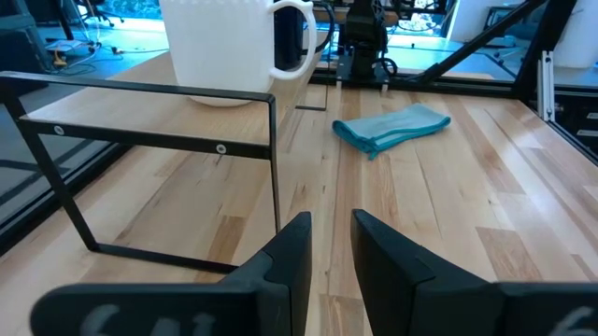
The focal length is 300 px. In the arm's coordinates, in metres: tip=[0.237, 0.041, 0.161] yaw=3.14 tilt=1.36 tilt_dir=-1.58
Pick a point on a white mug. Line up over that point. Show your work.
White mug: at (219, 29)
Spot straight below the gripper: below the image
Offset right in the image ≈ -0.070 m
Offset up in the image ≈ 0.147 m
Image right, in the arm's axes = (cos(yaw), sin(yaw)) = (cos(3.14), sin(3.14)) = (-1.000, 0.002)
Image up, in the arm's axes = (-sin(yaw), cos(yaw)) = (-0.002, -1.000)
Move = offset right × image right + offset up × image up = -0.070 × (-1.000, 0.002) + 0.147 × (-0.002, -1.000) = (0.070, -0.147) m
Goal = tip + move = (0.237, 0.041) + (0.070, -0.147) = (0.307, -0.106) m
Length of the move = √(0.070² + (-0.147)²) = 0.163 m
Lined up already (within 0.02 m)? 0.163 ≥ 0.02, so no
